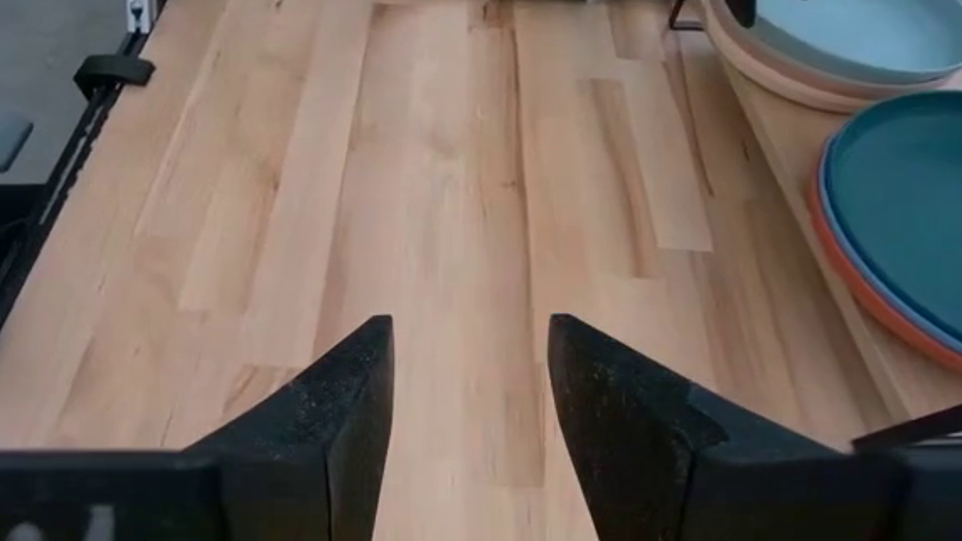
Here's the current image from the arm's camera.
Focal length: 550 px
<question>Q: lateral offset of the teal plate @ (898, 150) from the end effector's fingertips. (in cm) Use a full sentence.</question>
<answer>Measured left/right from the fingertips, the teal plate @ (898, 150) sits 29.4 cm to the right.</answer>
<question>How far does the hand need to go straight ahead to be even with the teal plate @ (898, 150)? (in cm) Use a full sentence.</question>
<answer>In the gripper's forward direction, the gap from the tips to the teal plate @ (898, 150) measures 25.4 cm.</answer>
